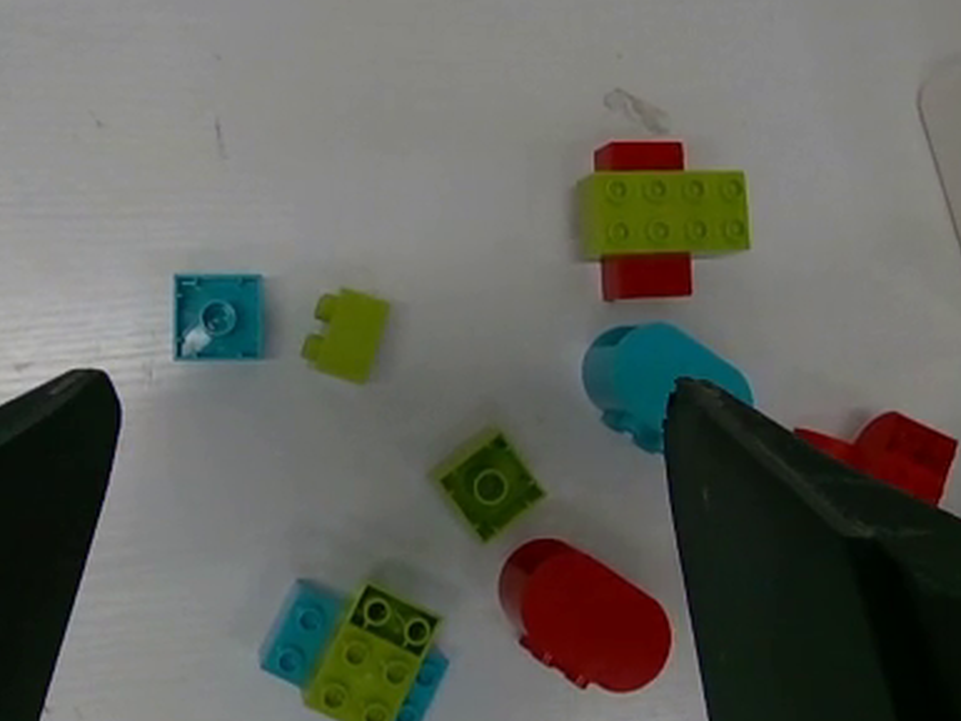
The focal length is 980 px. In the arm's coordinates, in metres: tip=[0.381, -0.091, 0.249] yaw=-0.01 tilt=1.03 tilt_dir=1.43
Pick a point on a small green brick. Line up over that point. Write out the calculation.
Small green brick: at (482, 477)
Going straight down, the gripper lands at: (275, 408)
Offset right in the picture ≈ 0.078 m
Offset up in the picture ≈ -0.025 m
Picture right, in the arm's axes = (cos(yaw), sin(yaw)) = (cos(-0.01), sin(-0.01)) = (1.000, -0.010)
Picture up, in the arm's axes = (-sin(yaw), cos(yaw)) = (0.010, 1.000)
Move = offset right × picture right + offset up × picture up = 0.078 × (1.000, -0.010) + (-0.025) × (0.010, 1.000) = (0.078, -0.026) m
Target = tip + move = (0.381, -0.091) + (0.078, -0.026) = (0.459, -0.117) m
Distance to move = √(0.078² + (-0.026)²) = 0.082 m
Lined up already (within 0.02 m)? 0.082 ≥ 0.02, so no
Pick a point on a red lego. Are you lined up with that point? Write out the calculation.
Red lego: at (582, 617)
Going straight down, the gripper lands at: (275, 408)
Offset right in the picture ≈ 0.113 m
Offset up in the picture ≈ -0.076 m
Picture right, in the arm's axes = (cos(yaw), sin(yaw)) = (cos(-0.01), sin(-0.01)) = (1.000, -0.010)
Picture up, in the arm's axes = (-sin(yaw), cos(yaw)) = (0.010, 1.000)
Move = offset right × picture right + offset up × picture up = 0.113 × (1.000, -0.010) + (-0.076) × (0.010, 1.000) = (0.112, -0.077) m
Target = tip + move = (0.381, -0.091) + (0.112, -0.077) = (0.493, -0.168) m
Distance to move = √(0.112² + (-0.077)²) = 0.136 m
Lined up (within 0.02 m)? 0.136 ≥ 0.02, so no
